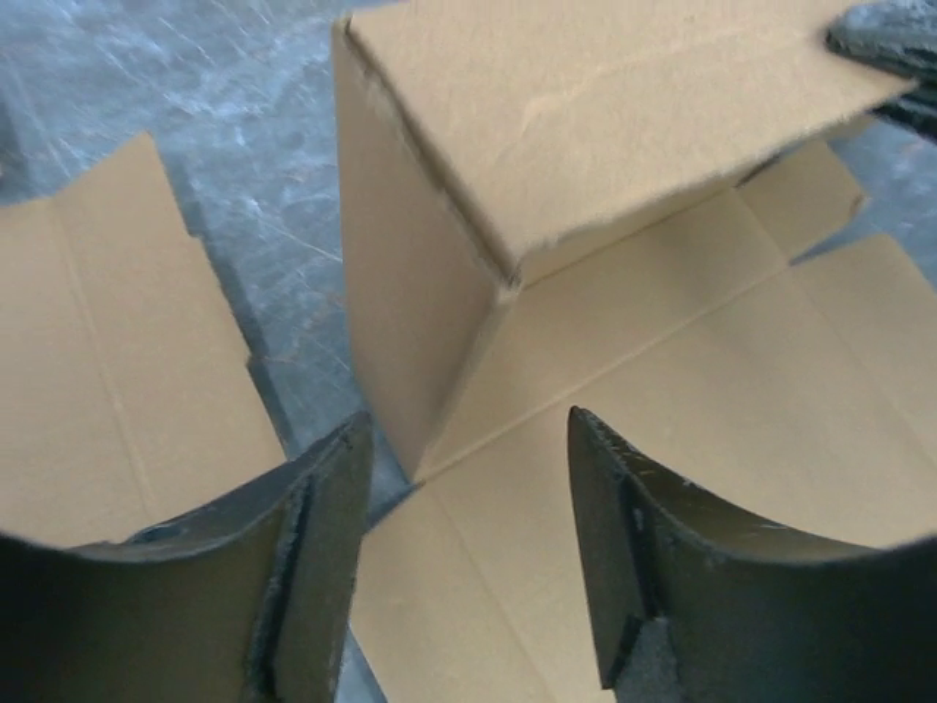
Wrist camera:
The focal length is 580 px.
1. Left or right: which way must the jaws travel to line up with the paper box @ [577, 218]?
right
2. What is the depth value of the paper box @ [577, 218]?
~9.2 cm
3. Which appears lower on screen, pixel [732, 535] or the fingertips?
pixel [732, 535]
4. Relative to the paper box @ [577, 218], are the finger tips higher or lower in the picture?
lower
